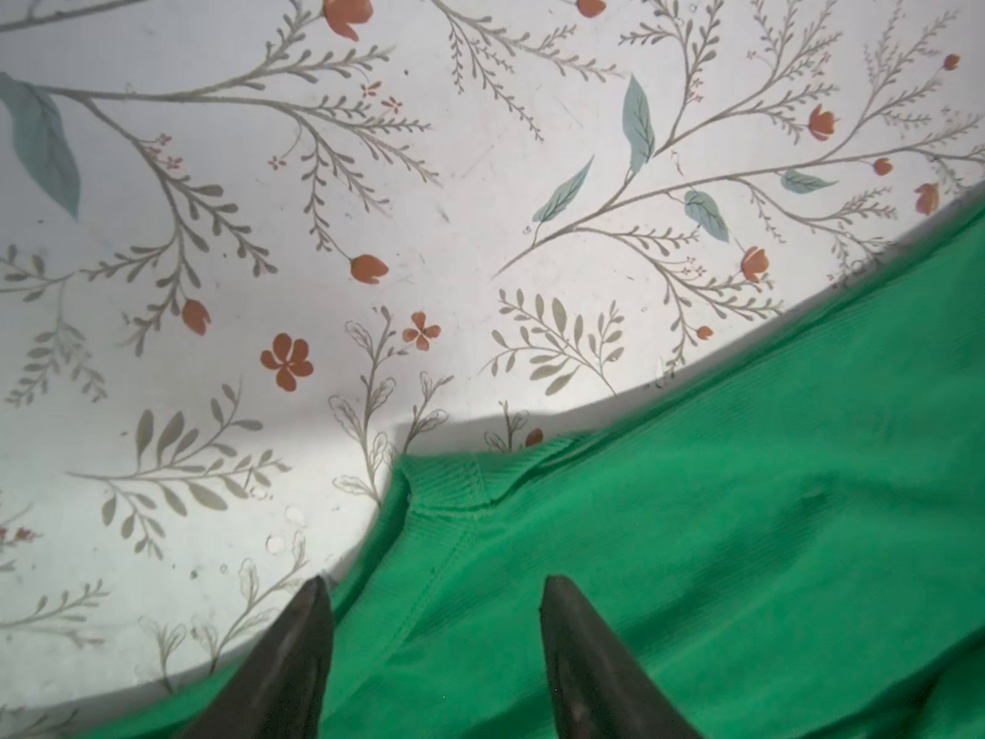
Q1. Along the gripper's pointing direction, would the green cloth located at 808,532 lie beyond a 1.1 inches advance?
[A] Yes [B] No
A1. A

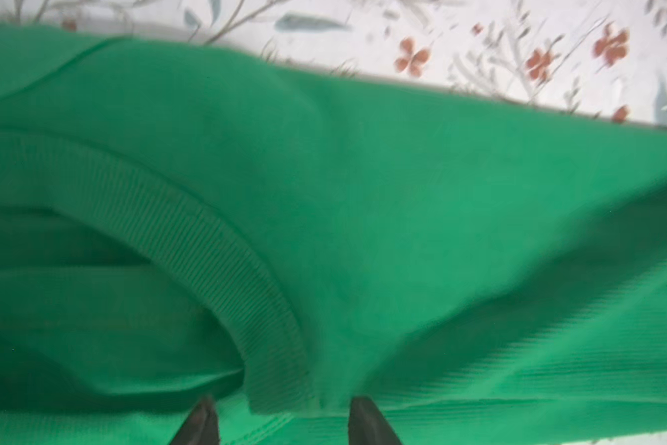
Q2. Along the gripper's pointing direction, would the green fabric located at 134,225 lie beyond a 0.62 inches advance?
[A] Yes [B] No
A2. A

